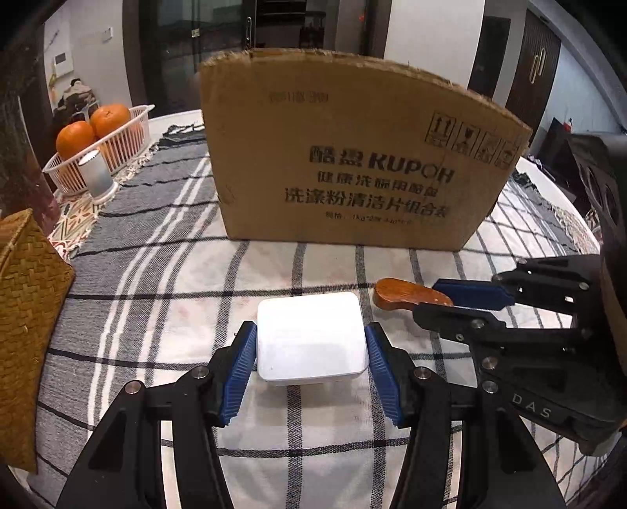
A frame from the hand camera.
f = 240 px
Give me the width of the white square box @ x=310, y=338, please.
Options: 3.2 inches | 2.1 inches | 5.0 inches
2.1 inches
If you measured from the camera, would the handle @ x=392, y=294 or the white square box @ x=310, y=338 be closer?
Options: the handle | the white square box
the white square box
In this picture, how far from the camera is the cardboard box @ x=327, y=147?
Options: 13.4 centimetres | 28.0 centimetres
13.4 centimetres
